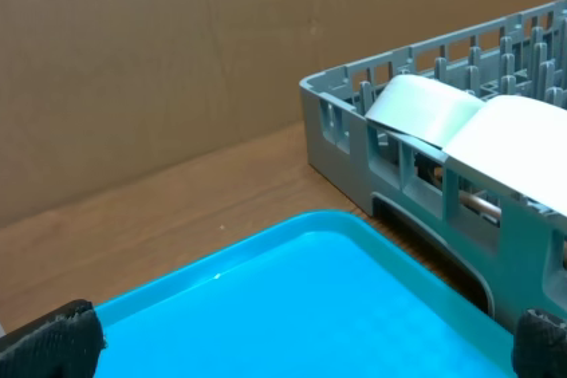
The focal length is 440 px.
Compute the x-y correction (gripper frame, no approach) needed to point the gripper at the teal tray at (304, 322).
left: 2 mm, down: 162 mm
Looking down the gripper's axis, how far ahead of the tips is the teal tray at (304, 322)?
160 mm
